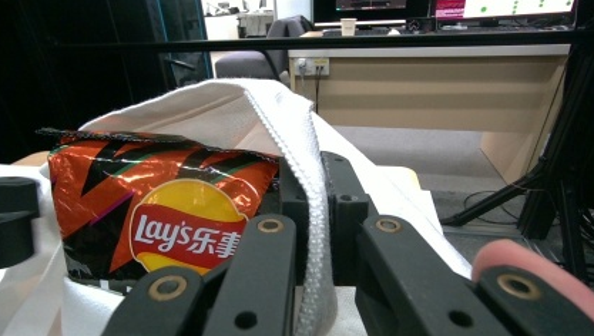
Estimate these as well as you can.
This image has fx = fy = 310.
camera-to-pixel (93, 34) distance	1.28 m
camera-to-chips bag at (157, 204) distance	0.16 m
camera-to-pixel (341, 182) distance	0.09 m
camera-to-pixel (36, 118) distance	1.33 m
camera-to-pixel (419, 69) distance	1.45 m
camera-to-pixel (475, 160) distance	1.96 m
